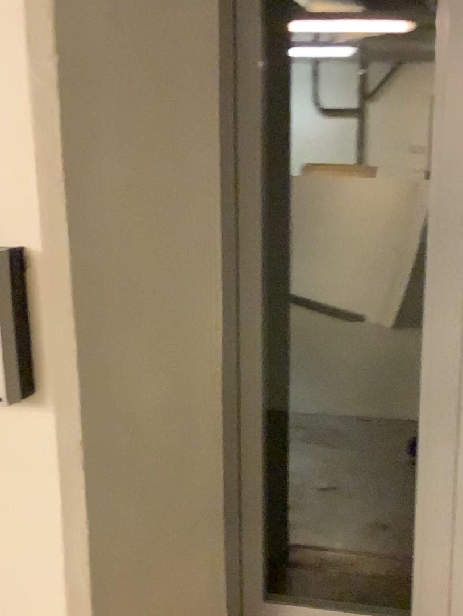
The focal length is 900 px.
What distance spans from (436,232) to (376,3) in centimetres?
237

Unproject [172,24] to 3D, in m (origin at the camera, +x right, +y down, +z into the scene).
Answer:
(-0.12, -0.57, 1.87)

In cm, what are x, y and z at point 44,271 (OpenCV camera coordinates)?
(-29, -6, 144)

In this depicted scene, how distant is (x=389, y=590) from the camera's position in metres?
2.59

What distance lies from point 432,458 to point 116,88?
1147 mm

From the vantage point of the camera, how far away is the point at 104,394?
1595 mm

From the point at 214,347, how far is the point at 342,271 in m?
2.17

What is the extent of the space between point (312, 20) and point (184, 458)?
2730 mm

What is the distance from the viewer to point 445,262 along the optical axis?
2024 millimetres

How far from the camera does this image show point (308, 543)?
9.71ft

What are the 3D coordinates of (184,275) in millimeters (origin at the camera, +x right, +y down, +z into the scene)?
(-102, -71, 2010)

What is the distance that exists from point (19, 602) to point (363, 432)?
2.68 metres

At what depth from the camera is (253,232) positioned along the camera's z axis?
89.5 inches

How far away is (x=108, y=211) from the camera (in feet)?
5.25

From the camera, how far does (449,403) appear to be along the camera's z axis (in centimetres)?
211

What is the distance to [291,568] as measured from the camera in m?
2.77

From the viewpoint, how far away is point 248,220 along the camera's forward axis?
2.26m
